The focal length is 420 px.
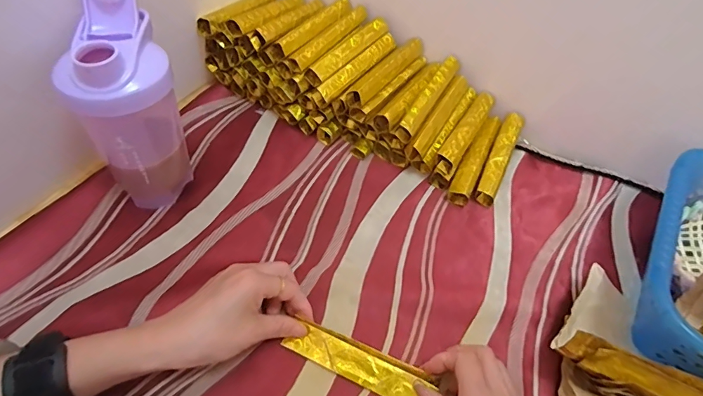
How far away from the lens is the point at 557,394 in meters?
0.35

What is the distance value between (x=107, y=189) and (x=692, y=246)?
23.52 inches

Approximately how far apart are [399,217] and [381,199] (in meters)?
0.03

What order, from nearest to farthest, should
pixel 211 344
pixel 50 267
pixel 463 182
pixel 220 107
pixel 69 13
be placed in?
pixel 211 344, pixel 69 13, pixel 50 267, pixel 463 182, pixel 220 107

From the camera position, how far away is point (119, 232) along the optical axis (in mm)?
405

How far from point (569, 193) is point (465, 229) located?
139mm

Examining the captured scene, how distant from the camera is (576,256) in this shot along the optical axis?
0.43m

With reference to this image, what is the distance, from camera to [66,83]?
1.023ft

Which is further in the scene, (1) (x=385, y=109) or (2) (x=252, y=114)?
(2) (x=252, y=114)

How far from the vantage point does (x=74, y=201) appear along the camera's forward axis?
1.365 feet

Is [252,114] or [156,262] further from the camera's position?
[252,114]

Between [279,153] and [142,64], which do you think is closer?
[142,64]

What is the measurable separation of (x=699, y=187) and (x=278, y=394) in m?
0.46

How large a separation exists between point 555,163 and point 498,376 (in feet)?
0.97

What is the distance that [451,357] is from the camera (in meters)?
0.33

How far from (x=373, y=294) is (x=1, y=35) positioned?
1.205 ft

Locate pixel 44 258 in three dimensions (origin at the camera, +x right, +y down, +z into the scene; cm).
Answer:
(-27.6, 5.4, 37.7)

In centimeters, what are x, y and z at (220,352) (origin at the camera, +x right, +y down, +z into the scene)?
(-9.6, 11.3, 31.1)

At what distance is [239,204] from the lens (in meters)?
0.44

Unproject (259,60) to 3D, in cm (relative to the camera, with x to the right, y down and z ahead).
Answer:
(-11.0, -16.4, 49.4)

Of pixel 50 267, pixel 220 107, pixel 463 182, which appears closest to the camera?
pixel 50 267

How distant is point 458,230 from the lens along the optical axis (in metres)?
0.45

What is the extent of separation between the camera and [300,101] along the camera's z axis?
1.618ft
